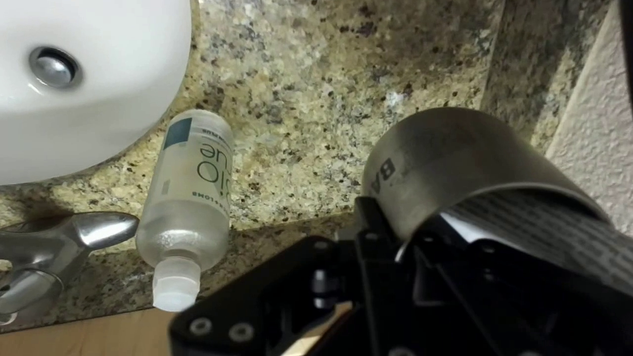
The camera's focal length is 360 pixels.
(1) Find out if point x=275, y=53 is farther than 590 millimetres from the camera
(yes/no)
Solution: No
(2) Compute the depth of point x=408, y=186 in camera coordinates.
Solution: 142 millimetres
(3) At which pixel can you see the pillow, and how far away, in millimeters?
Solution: Not visible
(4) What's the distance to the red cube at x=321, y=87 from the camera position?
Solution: Can't see any red cube
